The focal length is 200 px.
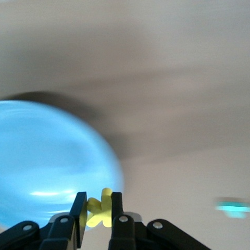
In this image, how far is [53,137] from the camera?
21.4 centimetres

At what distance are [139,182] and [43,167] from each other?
11.8 centimetres

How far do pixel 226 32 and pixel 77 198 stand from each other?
18.1cm

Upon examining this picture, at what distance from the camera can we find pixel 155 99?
20.2 cm

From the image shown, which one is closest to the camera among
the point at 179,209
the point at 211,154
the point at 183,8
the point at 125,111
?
the point at 183,8

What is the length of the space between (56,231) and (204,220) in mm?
251

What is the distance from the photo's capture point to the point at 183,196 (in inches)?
10.48

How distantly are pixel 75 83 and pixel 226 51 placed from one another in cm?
14.0

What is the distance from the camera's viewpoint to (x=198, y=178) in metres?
0.252

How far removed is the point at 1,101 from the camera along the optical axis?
0.582 feet

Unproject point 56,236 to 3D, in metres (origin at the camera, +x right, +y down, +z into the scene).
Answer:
(-0.034, 0.055, 0.097)

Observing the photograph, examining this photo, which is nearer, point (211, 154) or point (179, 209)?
point (211, 154)

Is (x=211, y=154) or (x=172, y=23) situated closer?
(x=172, y=23)

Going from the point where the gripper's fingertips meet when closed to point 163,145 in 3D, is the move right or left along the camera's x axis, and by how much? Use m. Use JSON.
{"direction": "right", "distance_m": 0.064}

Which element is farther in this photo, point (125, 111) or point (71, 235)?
point (125, 111)

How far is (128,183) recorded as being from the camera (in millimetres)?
255

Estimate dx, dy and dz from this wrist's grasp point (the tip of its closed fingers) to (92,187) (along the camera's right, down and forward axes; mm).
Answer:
(-20, 13, 85)

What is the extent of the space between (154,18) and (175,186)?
193 millimetres

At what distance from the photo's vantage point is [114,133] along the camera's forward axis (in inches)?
8.64

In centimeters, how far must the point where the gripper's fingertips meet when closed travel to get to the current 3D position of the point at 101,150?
6.4

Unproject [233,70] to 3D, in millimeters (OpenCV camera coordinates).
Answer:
(99, -50, 190)

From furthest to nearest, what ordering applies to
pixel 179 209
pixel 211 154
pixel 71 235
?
pixel 179 209, pixel 211 154, pixel 71 235

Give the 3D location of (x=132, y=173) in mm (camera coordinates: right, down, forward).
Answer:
(9, 60, 247)

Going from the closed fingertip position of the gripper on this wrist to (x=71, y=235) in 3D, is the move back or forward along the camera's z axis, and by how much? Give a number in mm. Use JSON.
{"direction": "back", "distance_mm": 59}

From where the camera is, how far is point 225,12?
168 millimetres

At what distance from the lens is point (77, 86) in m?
0.194

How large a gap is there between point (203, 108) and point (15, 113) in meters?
0.191
